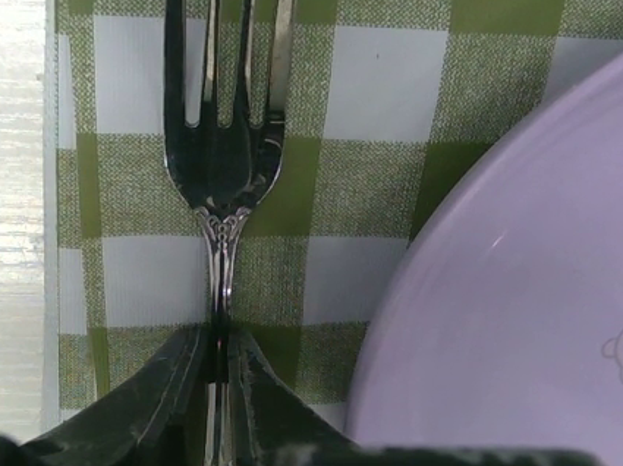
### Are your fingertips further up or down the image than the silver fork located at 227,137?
Down

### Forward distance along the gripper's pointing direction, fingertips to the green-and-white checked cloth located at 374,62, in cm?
3.2 centimetres

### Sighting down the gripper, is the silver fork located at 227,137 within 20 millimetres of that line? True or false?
False

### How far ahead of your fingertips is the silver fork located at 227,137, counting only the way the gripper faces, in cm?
1.9 centimetres

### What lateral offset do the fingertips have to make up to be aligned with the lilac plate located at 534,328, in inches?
Right: 3.3 inches

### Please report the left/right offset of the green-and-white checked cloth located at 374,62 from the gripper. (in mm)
Right: 35 millimetres

